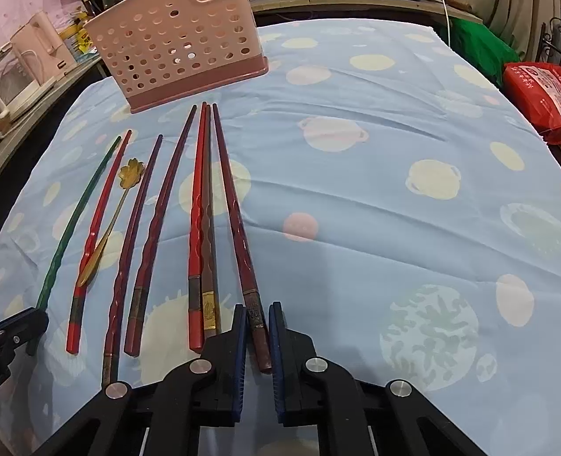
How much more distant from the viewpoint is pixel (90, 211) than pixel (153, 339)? about 7.2 centimetres
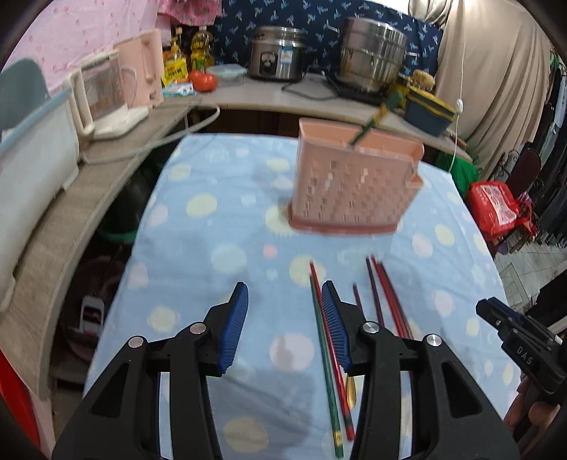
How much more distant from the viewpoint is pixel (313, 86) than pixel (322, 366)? about 59.5 centimetres
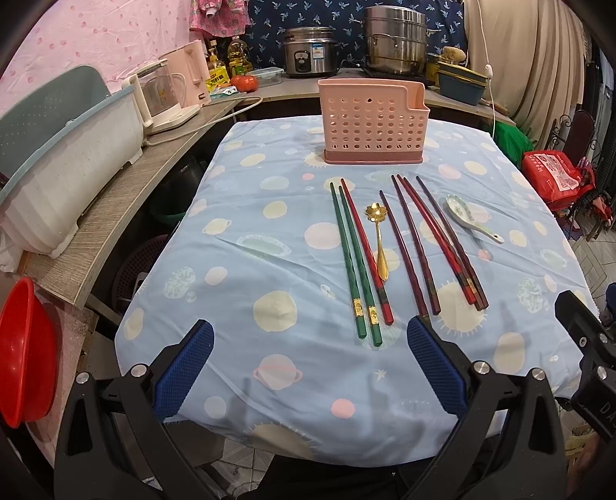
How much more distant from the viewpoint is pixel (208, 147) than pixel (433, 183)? about 32.8 centimetres
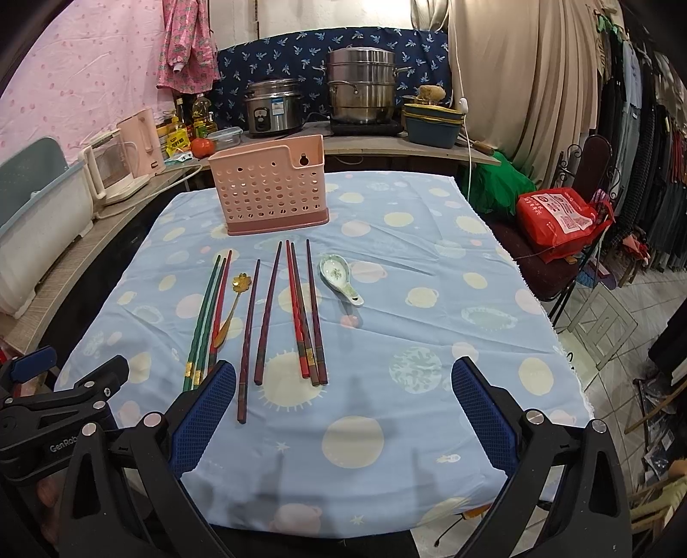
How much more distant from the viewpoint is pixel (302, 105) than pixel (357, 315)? about 83.2 centimetres
